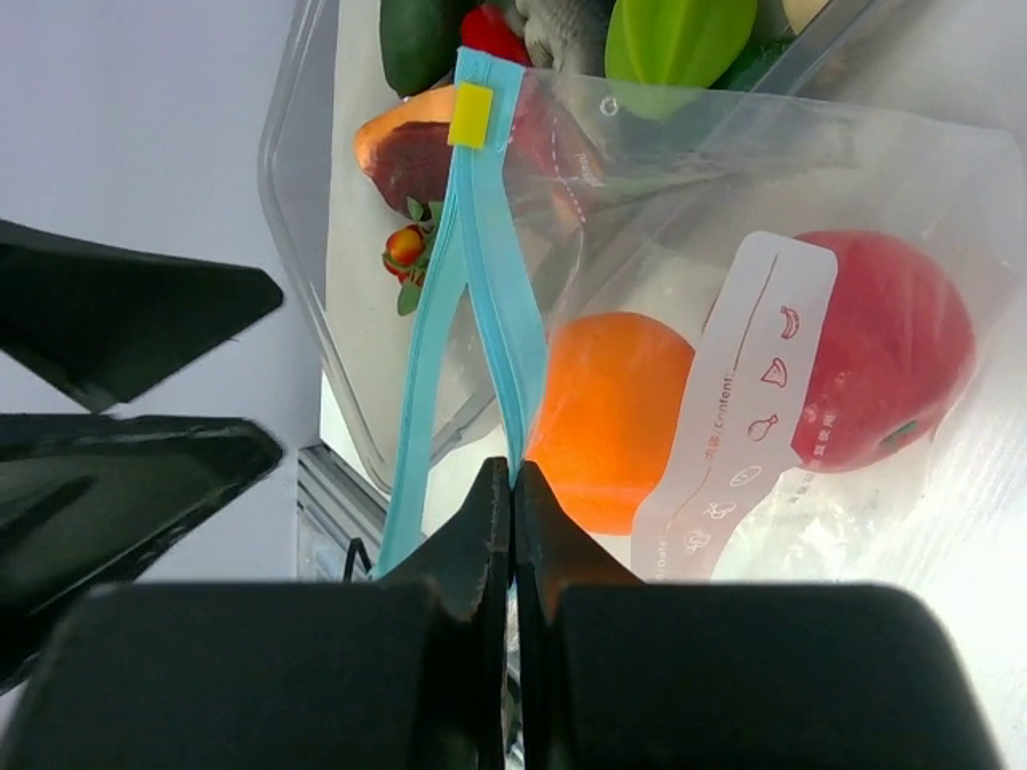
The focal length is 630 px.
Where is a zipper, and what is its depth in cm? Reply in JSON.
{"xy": [511, 361], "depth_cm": 12.9}
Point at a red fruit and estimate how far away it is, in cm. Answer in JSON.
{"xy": [883, 369], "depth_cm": 19.7}
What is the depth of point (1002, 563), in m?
0.239
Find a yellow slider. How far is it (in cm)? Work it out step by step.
Location: (469, 113)
Edges: (466, 146), (476, 83)
Span in the image = √((476 - 466)² + (146 - 83)²) = 64 px
Real span ≈ 1.4 cm
Distance = focal length × real span / span in the image = 630 × 1.4 / 64 = 13.8 cm
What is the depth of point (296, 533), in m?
0.791
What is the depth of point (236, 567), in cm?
75.7
